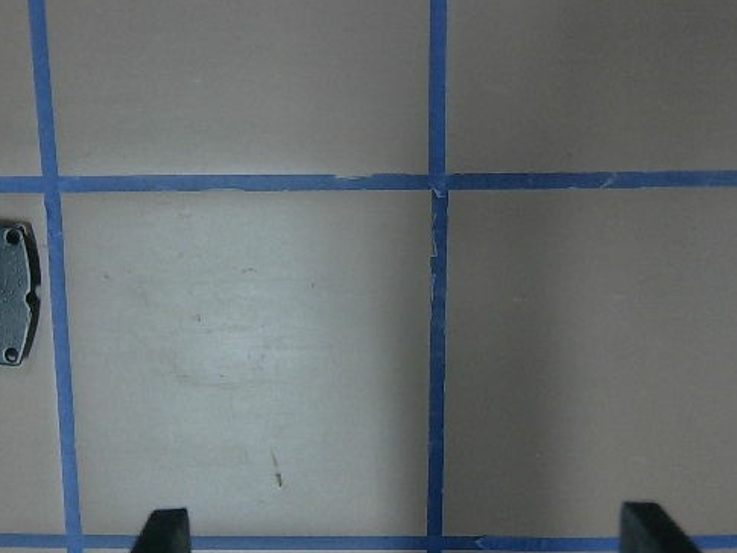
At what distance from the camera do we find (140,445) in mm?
460

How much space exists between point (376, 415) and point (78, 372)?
7.67 inches

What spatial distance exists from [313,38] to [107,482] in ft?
1.03

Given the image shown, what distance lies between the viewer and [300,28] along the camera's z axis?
0.42 meters

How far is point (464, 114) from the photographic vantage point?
427mm

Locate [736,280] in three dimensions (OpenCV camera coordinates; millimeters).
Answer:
(229, 2, 446)

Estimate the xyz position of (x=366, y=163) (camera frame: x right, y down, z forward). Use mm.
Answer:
(-1, -69, 431)

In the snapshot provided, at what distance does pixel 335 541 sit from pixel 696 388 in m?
0.26

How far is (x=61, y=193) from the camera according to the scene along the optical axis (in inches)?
17.00

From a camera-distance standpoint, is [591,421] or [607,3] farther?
[591,421]

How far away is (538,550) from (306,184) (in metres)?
0.29

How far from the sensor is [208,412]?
45.7cm

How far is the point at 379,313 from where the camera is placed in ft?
1.47

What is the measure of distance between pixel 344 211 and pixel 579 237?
14.7cm

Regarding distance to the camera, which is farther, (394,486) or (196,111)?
(394,486)

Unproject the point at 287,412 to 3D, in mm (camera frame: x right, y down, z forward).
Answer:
(-52, 88, 457)

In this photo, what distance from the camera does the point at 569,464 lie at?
46.5 centimetres

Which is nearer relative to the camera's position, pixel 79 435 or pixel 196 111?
pixel 196 111

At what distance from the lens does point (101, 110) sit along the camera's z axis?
0.42m

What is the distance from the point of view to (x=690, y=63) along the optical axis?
0.42 meters

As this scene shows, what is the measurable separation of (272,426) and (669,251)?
10.77 inches
